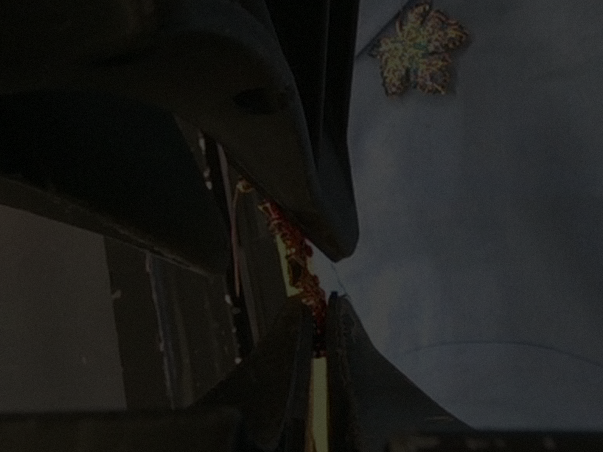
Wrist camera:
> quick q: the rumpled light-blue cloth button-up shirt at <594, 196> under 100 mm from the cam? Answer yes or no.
no
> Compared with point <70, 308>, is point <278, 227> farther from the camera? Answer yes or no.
no
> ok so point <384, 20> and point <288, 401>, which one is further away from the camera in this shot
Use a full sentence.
Measured from the camera, the farther of point <384, 20> and point <288, 401> is point <384, 20>.
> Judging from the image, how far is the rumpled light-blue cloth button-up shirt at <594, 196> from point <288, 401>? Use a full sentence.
The Euclidean distance from the rumpled light-blue cloth button-up shirt at <594, 196> to point <288, 401> measures 162 mm.
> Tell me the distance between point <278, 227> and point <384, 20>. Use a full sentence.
The straight-line distance between point <278, 227> and point <384, 20> is 152 mm.
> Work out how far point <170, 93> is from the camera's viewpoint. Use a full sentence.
Point <170, 93> appears at a camera distance of 83 mm.
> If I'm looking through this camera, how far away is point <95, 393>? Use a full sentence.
The camera is separated from point <95, 393> by 424 mm.
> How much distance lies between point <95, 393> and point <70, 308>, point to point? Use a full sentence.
The direct distance between point <95, 393> and point <70, 308> works out to 66 mm.
